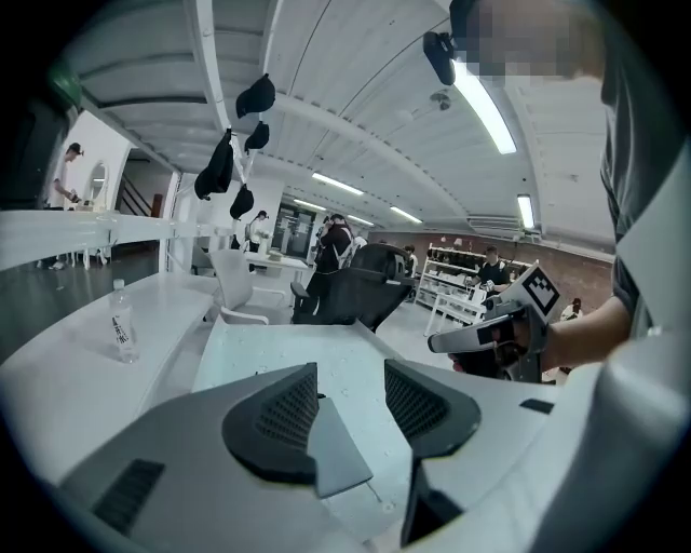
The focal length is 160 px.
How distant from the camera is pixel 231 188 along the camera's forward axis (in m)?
3.606

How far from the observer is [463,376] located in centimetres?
6.2

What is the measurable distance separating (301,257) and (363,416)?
5.222 metres

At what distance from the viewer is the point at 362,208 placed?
15.619 ft

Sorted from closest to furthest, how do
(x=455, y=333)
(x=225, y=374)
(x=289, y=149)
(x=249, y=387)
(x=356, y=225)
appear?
(x=249, y=387) < (x=455, y=333) < (x=225, y=374) < (x=289, y=149) < (x=356, y=225)

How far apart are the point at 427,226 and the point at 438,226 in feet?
1.216

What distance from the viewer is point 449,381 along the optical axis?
0.197ft

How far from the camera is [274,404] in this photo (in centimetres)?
6.3

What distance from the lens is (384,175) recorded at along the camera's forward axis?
10.209 feet

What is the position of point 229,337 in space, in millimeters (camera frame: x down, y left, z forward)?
(210, 430, 492)

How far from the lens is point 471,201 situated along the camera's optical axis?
290.2 cm

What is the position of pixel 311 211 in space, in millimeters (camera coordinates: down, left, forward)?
(-2195, 1184, 4908)

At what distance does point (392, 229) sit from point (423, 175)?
2675mm

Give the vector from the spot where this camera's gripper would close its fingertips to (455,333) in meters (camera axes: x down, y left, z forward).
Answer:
(0.013, -0.124, 0.065)

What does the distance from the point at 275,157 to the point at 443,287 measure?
5.424m

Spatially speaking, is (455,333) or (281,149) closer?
(455,333)

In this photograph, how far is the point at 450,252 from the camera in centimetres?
403.4

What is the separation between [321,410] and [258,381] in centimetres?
36.6

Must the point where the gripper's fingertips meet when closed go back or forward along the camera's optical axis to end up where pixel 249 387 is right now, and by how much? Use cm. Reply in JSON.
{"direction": "back", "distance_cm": 4.3}

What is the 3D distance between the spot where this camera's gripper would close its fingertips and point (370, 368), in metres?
0.518

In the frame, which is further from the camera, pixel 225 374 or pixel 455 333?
pixel 225 374

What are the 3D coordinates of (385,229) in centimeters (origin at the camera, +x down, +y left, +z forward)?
(-168.2, -126.3, 524.9)

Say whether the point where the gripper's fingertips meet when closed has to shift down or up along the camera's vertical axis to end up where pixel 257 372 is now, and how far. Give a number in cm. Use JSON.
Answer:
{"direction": "down", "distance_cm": 21.3}

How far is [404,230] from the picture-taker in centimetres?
516.8

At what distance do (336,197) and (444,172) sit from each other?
10.358ft

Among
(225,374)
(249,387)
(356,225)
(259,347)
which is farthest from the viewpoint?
(356,225)

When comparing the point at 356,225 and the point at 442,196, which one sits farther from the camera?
the point at 356,225
